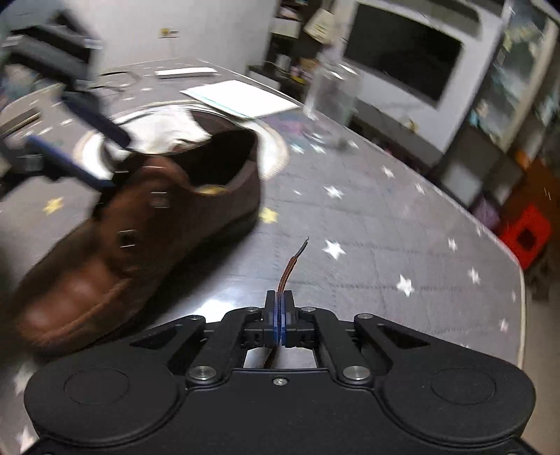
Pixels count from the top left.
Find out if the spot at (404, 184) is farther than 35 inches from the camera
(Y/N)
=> N
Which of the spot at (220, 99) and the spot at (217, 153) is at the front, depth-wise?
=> the spot at (217, 153)
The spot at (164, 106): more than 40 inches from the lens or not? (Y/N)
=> N
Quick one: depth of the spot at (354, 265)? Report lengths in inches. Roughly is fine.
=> 10 inches
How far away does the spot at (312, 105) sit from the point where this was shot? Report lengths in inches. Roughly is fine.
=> 16 inches
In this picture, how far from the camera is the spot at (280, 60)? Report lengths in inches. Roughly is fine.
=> 88 inches
